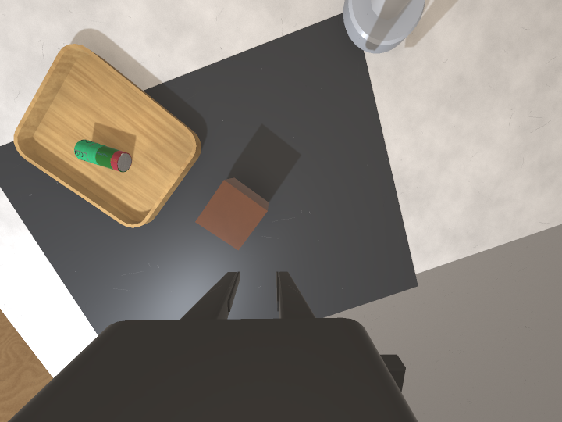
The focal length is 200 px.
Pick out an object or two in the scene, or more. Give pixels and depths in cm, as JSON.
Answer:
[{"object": "tray", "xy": [111, 122], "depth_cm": 25.7}, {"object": "battery", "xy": [103, 155], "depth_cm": 24.1}, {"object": "cube", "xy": [232, 212], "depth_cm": 23.0}]

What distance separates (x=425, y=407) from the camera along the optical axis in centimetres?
119.8

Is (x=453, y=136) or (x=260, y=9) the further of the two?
(x=453, y=136)

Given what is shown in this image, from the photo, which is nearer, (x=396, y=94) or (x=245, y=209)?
(x=245, y=209)

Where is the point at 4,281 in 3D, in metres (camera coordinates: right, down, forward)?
(-0.414, 0.106, 0.300)

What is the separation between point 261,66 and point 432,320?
140.2 cm

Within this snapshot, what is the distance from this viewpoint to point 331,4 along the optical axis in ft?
0.797

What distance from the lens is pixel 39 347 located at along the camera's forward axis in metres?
0.325

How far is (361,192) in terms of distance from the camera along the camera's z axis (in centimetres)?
29.1

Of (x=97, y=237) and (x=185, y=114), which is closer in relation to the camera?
(x=185, y=114)

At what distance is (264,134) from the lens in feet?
0.886

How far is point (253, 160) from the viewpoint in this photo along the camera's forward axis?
0.277 metres

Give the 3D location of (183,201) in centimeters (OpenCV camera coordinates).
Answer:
(-13.8, -1.4, 28.4)

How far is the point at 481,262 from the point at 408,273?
1.078 m

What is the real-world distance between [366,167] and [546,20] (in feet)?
0.930

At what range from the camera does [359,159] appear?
0.282 meters

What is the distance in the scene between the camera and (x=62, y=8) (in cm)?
23.4

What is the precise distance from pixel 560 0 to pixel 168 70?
0.497m
